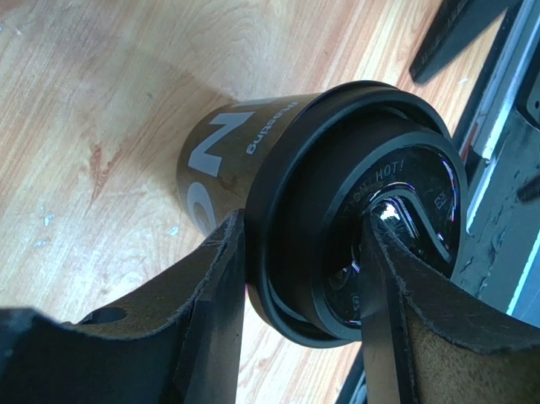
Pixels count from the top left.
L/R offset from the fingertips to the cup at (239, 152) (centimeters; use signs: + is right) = -2.2
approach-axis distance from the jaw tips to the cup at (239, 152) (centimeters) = 2.5
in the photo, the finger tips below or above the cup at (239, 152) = below
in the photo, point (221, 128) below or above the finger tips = above
